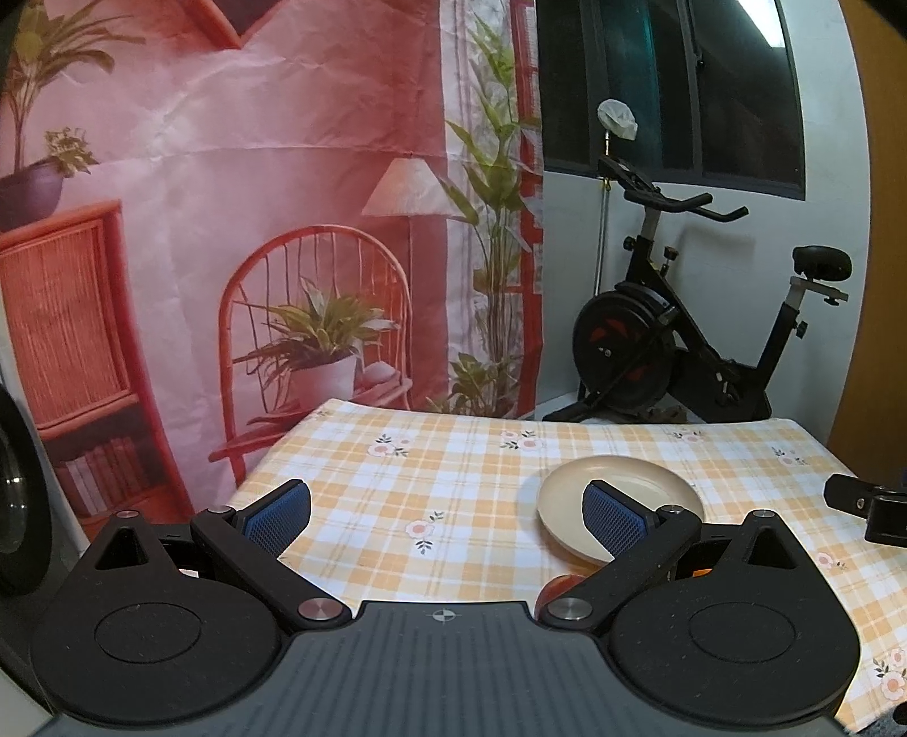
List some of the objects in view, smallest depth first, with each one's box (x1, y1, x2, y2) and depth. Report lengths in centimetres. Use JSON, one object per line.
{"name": "red apple", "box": [535, 574, 587, 620], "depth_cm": 29.5}
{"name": "beige round plate", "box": [537, 455, 705, 564], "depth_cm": 47.0}
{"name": "black exercise bike", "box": [544, 156, 852, 423], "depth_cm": 141.7}

